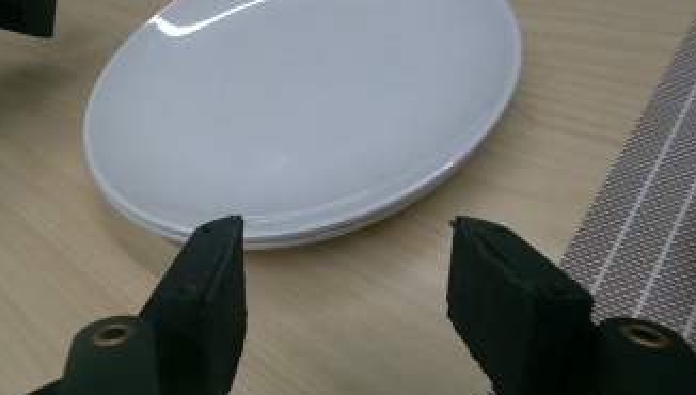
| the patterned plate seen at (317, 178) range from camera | patterned plate not found |
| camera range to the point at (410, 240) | 17.7 centimetres |
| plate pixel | (304, 92) |
